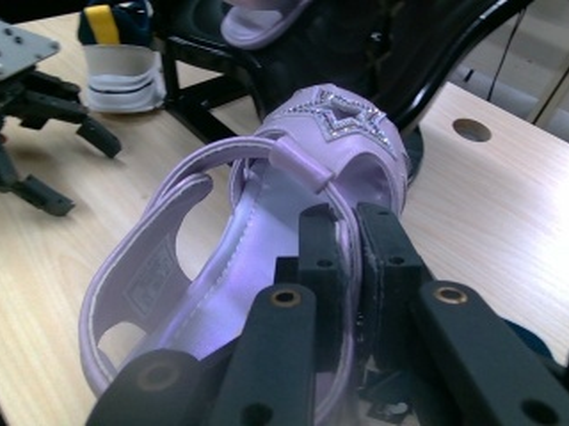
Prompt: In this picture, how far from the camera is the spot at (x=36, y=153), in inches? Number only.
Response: 15.3

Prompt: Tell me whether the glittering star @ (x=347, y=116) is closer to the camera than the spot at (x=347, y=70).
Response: Yep.

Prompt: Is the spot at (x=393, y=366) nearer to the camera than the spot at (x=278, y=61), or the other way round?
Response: spot at (x=393, y=366)

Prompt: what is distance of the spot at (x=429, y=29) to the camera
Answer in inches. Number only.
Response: 11.4

